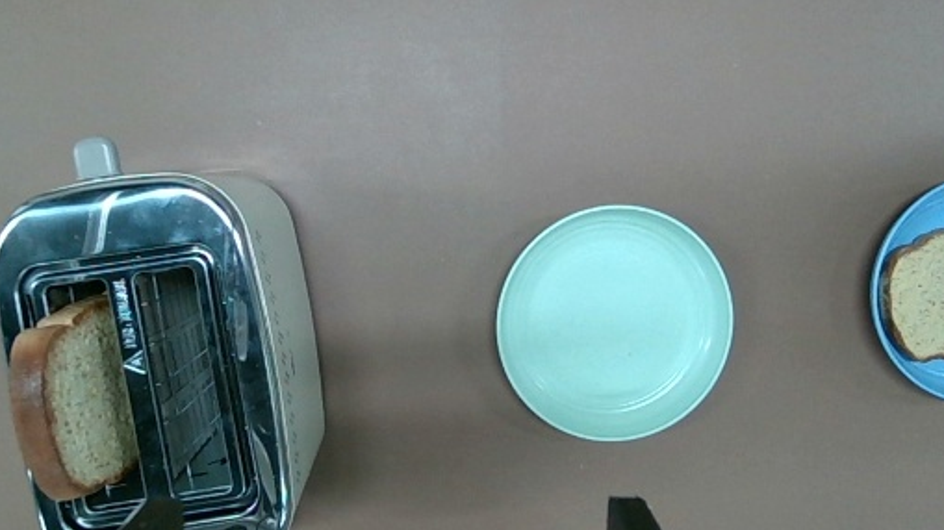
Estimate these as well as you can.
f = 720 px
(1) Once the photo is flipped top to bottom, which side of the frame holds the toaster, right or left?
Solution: Left.
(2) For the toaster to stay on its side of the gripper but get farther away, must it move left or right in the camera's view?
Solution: Left.
